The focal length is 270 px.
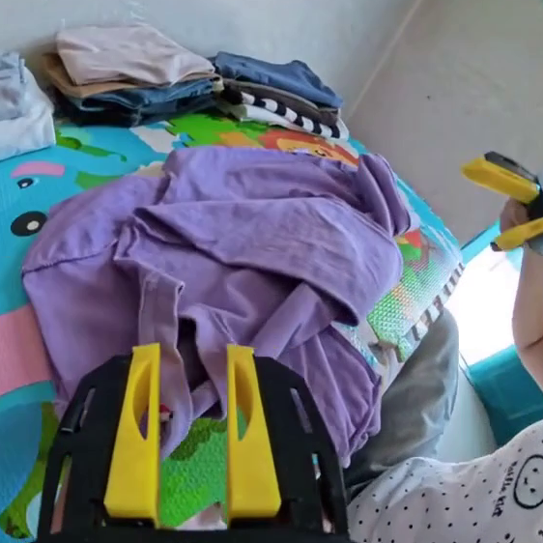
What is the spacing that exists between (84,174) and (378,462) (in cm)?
91.5

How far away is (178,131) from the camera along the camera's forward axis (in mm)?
643

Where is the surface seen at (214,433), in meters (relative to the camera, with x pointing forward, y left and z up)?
(0.248, 0.055, -0.169)

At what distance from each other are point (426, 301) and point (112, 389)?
681mm

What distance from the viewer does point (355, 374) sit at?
34.0cm

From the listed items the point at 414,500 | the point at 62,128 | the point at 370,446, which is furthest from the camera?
the point at 370,446

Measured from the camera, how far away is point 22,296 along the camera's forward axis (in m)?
0.236

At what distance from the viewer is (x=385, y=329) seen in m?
0.470

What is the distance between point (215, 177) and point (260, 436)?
48.1 cm

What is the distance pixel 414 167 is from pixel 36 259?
2310mm

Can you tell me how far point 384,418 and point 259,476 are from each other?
0.717m

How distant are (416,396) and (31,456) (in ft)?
2.575

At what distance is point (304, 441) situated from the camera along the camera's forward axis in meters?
0.073

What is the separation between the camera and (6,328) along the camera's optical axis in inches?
7.97

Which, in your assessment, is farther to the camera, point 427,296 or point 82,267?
point 427,296

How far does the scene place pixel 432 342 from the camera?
665 millimetres

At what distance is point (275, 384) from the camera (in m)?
0.094

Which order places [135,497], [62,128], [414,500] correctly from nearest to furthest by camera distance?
[135,497] < [414,500] < [62,128]

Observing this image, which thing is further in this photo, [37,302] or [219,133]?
[219,133]

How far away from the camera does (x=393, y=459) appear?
1.828 ft

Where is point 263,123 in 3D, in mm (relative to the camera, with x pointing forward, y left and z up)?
(885, 3, 502)

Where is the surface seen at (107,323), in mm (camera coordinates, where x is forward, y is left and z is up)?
(259, 179, -51)

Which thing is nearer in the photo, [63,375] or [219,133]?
[63,375]
